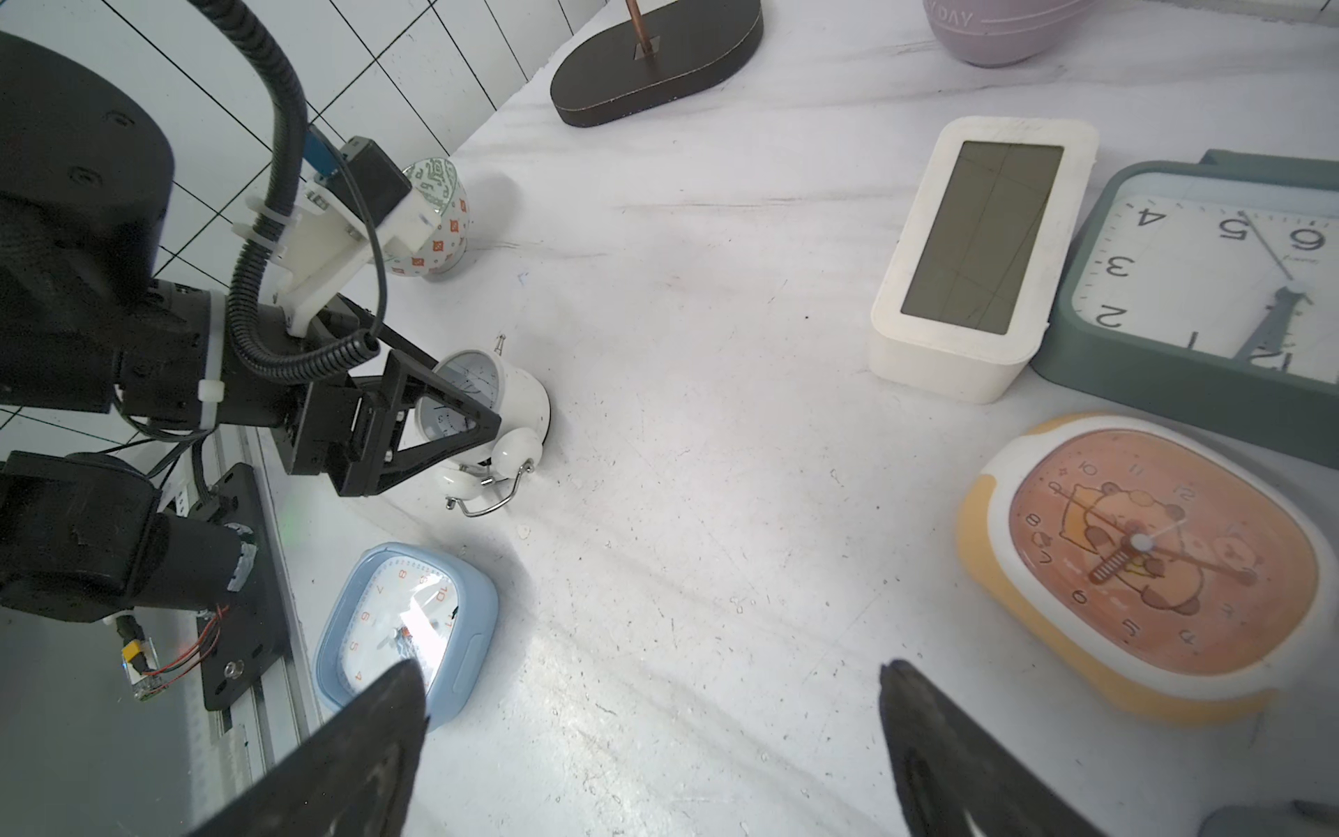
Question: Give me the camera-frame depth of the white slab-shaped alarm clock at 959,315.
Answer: 0.226 m from the camera.

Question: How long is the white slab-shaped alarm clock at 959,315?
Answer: My estimate is 0.150 m.

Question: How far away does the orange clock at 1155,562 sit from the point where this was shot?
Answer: Its depth is about 0.176 m.

